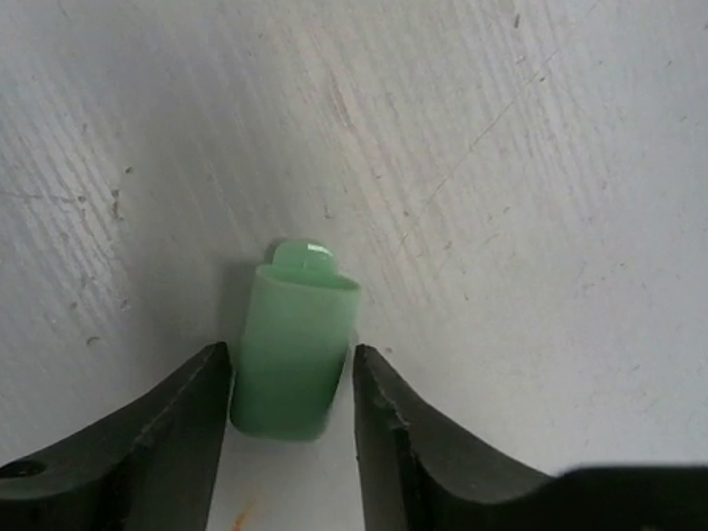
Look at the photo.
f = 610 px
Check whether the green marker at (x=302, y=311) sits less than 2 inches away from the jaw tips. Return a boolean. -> true
